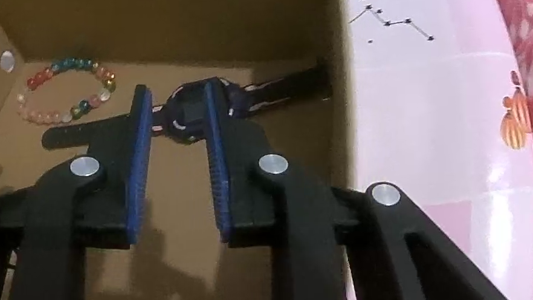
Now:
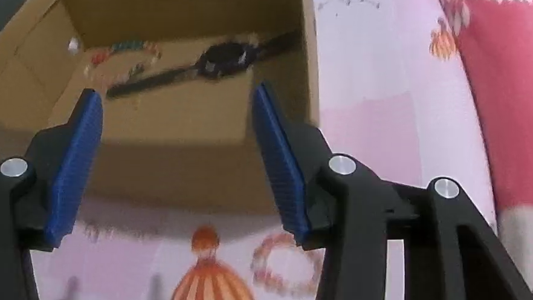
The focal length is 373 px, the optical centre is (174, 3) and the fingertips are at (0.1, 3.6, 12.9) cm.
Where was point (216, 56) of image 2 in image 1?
[190, 103]
